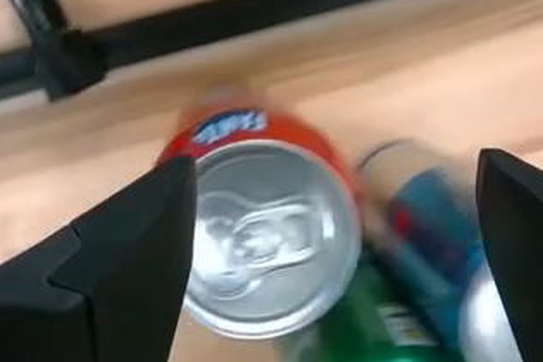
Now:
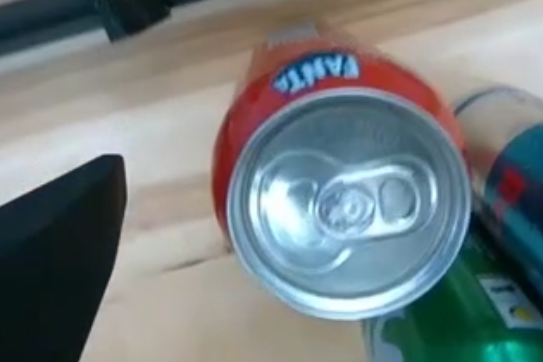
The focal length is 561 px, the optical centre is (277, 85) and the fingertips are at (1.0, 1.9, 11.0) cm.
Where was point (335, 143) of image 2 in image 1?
[245, 186]
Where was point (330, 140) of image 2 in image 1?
[241, 184]
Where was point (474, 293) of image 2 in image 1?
[373, 319]
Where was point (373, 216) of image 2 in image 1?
[278, 247]
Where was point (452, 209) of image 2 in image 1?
[346, 239]
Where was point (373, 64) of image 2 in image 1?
[279, 119]
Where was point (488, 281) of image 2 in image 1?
[384, 309]
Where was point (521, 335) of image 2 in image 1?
[410, 350]
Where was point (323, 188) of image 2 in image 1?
[235, 225]
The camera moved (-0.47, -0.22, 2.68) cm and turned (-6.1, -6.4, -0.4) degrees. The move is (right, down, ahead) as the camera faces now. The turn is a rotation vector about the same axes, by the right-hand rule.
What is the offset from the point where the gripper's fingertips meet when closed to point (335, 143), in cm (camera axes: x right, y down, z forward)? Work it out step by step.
Same point in image 1: (245, 186)
Lens distortion: small
Corrected for the turn = (245, 186) rotated by (6.1, 6.4, 0.4) degrees = (307, 125)
Parallax in x = 307 - 335 = -28 px
Pixels from centre = 307 - 277 = 30 px
Depth = (focal length * move right - pixels from centre * move ahead) / parallax = (561 * (-0.47) - 30 * 2.68) / (-28) = (-263.67 - 80.4) / (-28) = -344.07 / (-28) = 12.3 cm
Right of the camera = (x - centre x) * depth / focal length = (335 - 277) * 12.3 / 561 = 1.3 cm
Down from the camera = (y - centre y) * depth / focal length = (143 - 85) * 12.3 / 561 = 1.3 cm
From the fingertips = (right, down, depth) - fingertips = (1.3, 1.3, 12.3) - (1.0, 1.9, 11.0) = (0.3, -0.6, 1.3) cm
Between the fingers? maybe
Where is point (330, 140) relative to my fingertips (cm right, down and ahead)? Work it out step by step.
Same point in image 1: (241, 184)
Lens distortion: small
Corrected for the turn = (241, 184) rotated by (6.1, 6.4, 0.4) degrees = (303, 123)
Parallax in x = 303 - 330 = -27 px
Pixels from centre = 303 - 277 = 26 px
Depth = (focal length * move right - pixels from centre * move ahead) / parallax = (561 * (-0.47) - 26 * 2.68) / (-27) = (-263.67 - 69.68) / (-27) = -333.35 / (-27) = 12.3 cm
Right of the camera = (x - centre x) * depth / focal length = (330 - 277) * 12.3 / 561 = 1.2 cm
Down from the camera = (y - centre y) * depth / focal length = (140 - 85) * 12.3 / 561 = 1.2 cm
From the fingertips = (right, down, depth) - fingertips = (1.2, 1.2, 12.3) - (1.0, 1.9, 11.0) = (0.2, -0.7, 1.3) cm
Between the fingers? no
